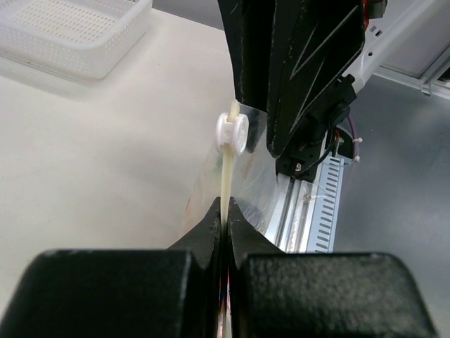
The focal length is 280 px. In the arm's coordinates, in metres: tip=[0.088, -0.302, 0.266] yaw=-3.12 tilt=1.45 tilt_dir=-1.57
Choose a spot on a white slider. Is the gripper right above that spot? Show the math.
White slider: pixel (231, 132)
Going straight down, the gripper lands at: (224, 203)
Gap right in the picture ~ -0.002 m
Gap up in the picture ~ 0.007 m
Picture right, in the arm's axes = (cos(yaw), sin(yaw)) = (cos(-3.12), sin(-3.12)) = (-1.000, -0.022)
Picture up, in the arm's axes = (-sin(yaw), cos(yaw)) = (0.022, -1.000)
Move = gap right * picture right + gap up * picture up = -0.002 * (-1.000, -0.022) + 0.007 * (0.022, -1.000) = (0.002, -0.007) m
Goal = tip + move = (0.088, -0.302) + (0.002, -0.007) = (0.090, -0.309) m
Distance to move = sqrt(0.002**2 + (-0.007)**2) = 0.007 m
Lined up (within 0.02 m)? 0.007 < 0.02, so yes
